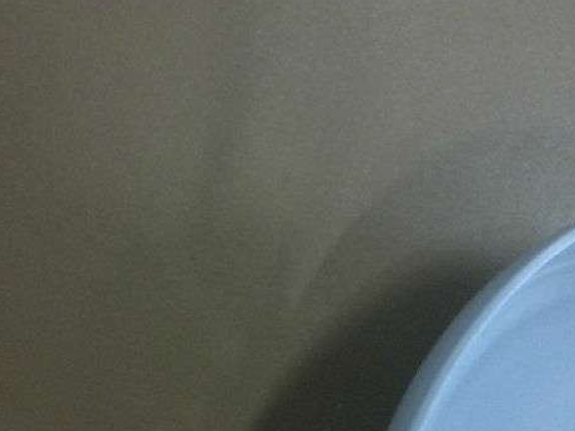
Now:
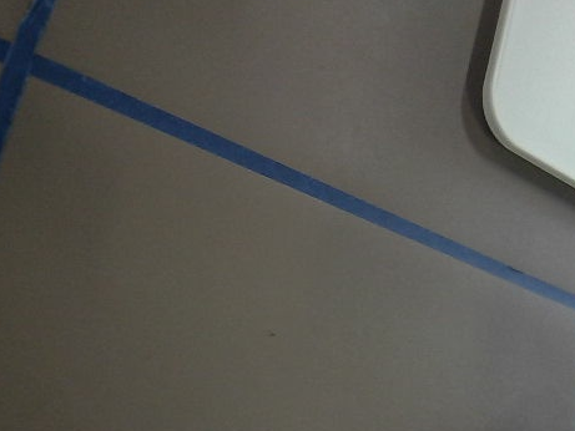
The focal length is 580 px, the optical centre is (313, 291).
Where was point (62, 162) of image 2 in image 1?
out of view
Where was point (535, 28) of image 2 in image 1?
out of view
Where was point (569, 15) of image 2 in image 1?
out of view
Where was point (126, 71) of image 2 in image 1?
out of view
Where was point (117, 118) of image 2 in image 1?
out of view
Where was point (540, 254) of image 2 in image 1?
out of view
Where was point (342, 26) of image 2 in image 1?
out of view
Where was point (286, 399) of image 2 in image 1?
out of view
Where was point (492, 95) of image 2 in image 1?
out of view
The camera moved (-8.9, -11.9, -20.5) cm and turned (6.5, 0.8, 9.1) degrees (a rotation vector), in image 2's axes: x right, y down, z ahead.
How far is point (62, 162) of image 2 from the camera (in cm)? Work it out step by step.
Match in image 1: out of view, so can't triangulate
Depth ≈ 25.3 cm
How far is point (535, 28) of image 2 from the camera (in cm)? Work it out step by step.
Match in image 1: out of view, so can't triangulate
Depth ≈ 39.0 cm
